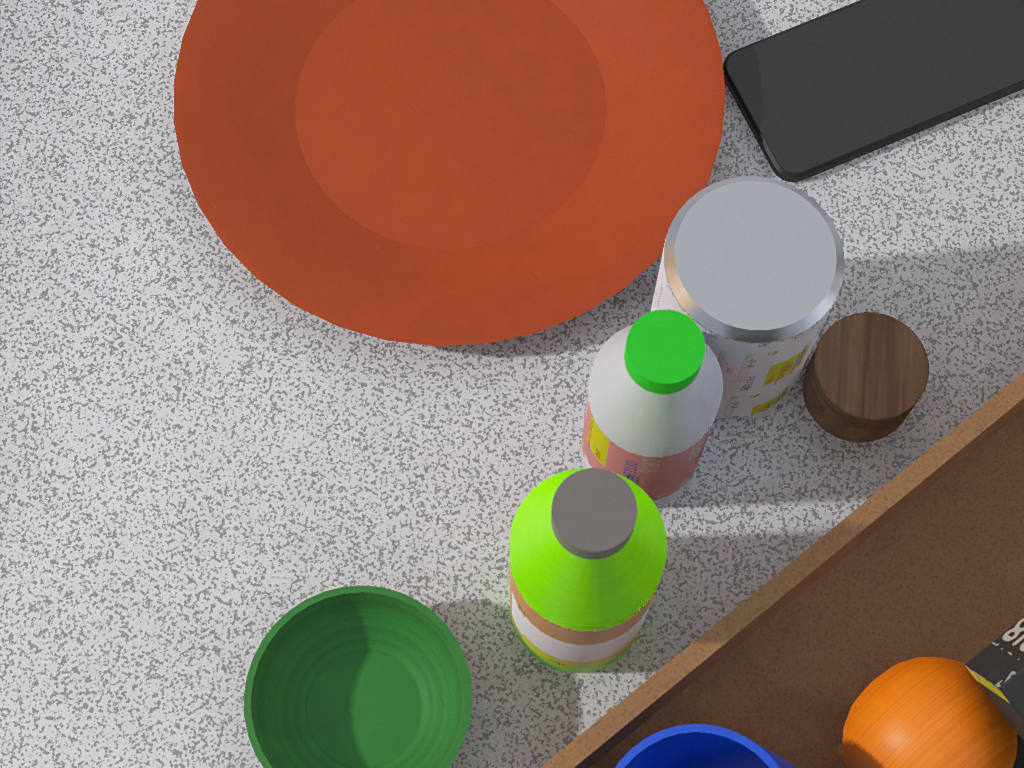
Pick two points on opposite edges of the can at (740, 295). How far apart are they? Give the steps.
Actual size: about 7.1 cm
Edge pixels: (662, 257), (818, 333)
Size in pixels = sqrt((818 - 662)^2 + (333 - 257)^2) = 174 px
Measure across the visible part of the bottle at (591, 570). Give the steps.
Actual size: about 5.7 cm
Edge pixels: (509, 570), (662, 570)
Size in pixels = 662 - 509 = 153 px
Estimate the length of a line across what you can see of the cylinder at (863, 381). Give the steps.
Actual size: about 5.9 cm
Edge pixels: (836, 436), (895, 319)
Size in pixels = sqrt((895 - 836)^2 + (436 - 319)^2) = 131 px
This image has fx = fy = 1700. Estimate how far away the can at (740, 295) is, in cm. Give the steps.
Distance from the camera = focal length * actual size / size in pixels = 1700 * 7.1 / 174 = 69.4 cm
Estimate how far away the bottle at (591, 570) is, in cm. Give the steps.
Distance from the camera = focal length * actual size / size in pixels = 1700 * 5.7 / 153 = 63.3 cm
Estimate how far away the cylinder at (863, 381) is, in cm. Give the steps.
Distance from the camera = focal length * actual size / size in pixels = 1700 * 5.9 / 131 = 76.6 cm
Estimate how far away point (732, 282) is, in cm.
69.0
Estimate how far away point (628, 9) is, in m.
0.842
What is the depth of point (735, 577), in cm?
76.3
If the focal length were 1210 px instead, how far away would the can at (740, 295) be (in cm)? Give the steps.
Distance from the camera = focal length * actual size / size in pixels = 1210 * 7.1 / 174 = 49.4 cm
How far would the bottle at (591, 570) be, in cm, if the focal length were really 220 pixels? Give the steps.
Distance from the camera = focal length * actual size / size in pixels = 220 * 5.7 / 153 = 8.2 cm
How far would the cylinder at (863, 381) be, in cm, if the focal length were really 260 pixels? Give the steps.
Distance from the camera = focal length * actual size / size in pixels = 260 * 5.9 / 131 = 11.7 cm
